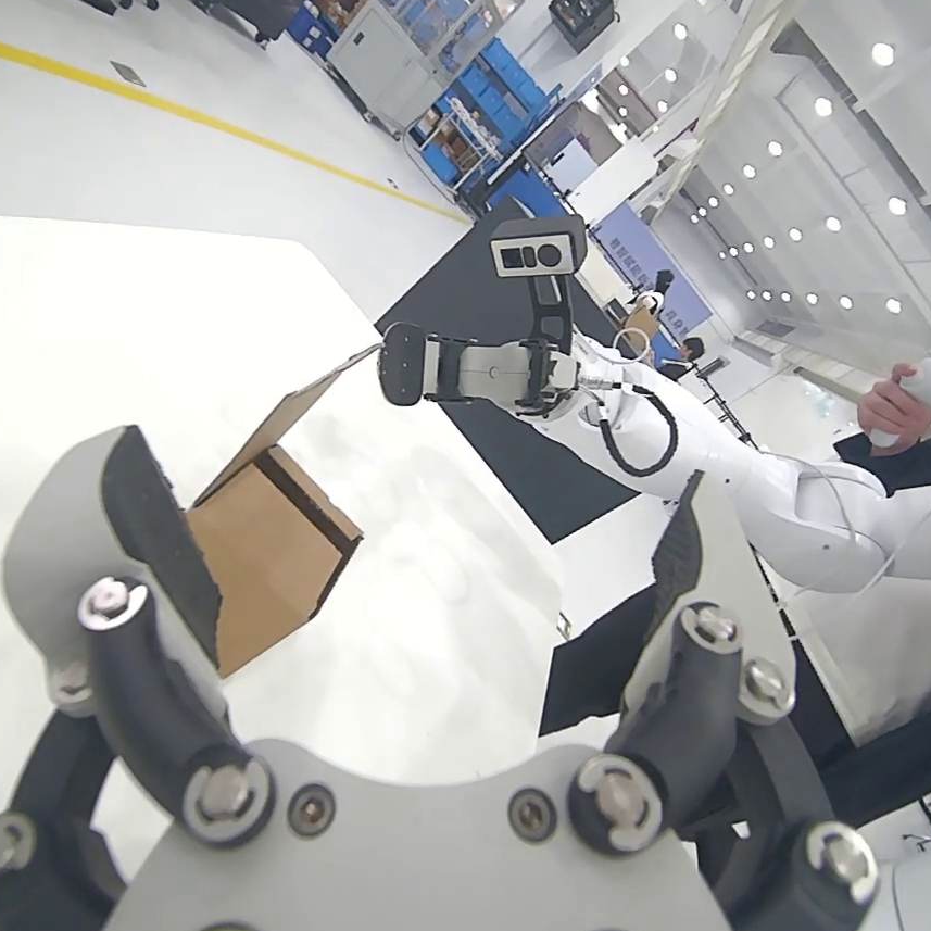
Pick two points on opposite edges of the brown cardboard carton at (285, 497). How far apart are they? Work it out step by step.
Physical size: about 8.3 cm
Edges: (236, 456), (351, 553)
Size in the image = sqrt((351 - 236)^2 + (553 - 456)^2) = 150 px
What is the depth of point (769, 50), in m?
5.434
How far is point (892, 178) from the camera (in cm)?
511.2
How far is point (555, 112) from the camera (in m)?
6.117
